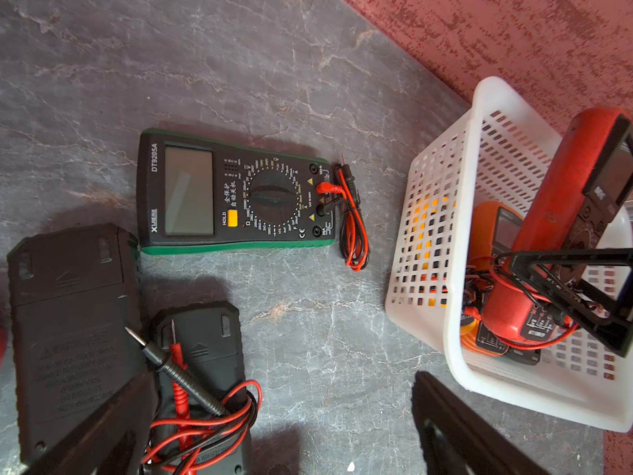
How long is it, the green multimeter? [mm] -> 149 millimeters.
Please work out how wide the green multimeter is. [mm] -> 79 millimeters.
